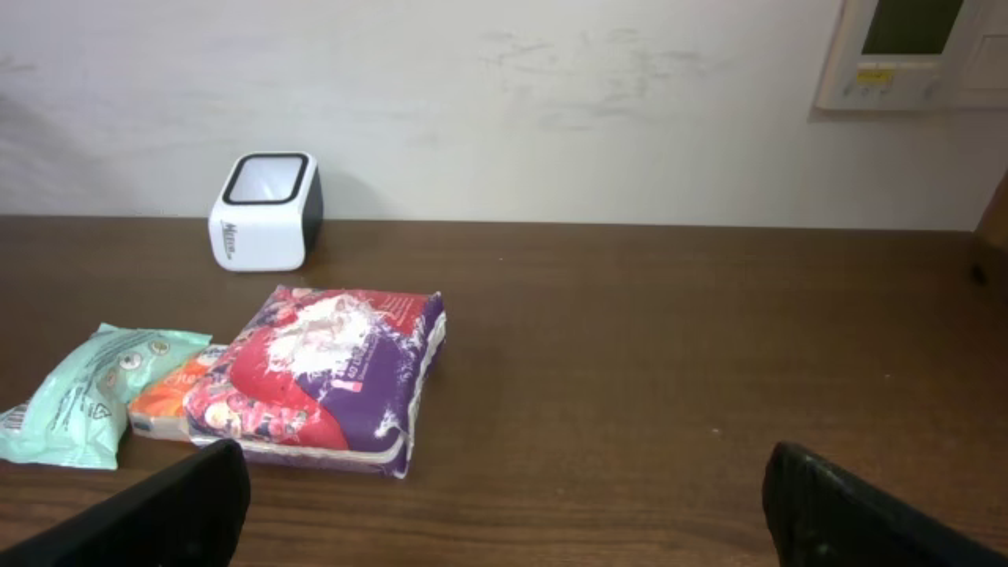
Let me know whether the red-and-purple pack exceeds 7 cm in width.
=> yes
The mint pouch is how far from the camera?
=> Looks like 27.9 cm.
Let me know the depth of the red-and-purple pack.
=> Maybe 27.6 cm.
